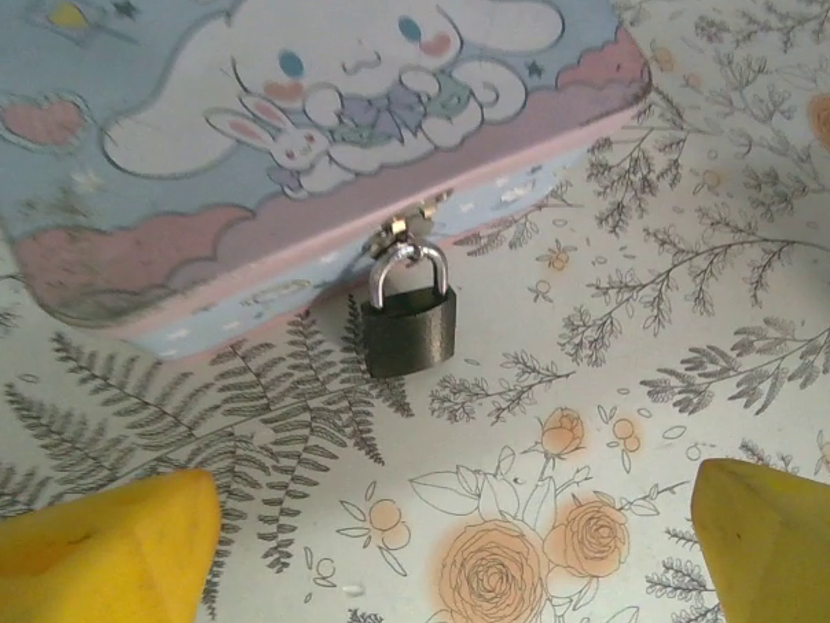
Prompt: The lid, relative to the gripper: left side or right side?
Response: Left.

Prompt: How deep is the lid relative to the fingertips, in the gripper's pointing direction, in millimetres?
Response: 62 millimeters.

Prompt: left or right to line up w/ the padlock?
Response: Left.

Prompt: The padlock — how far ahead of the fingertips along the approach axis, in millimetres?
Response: 82 millimeters.

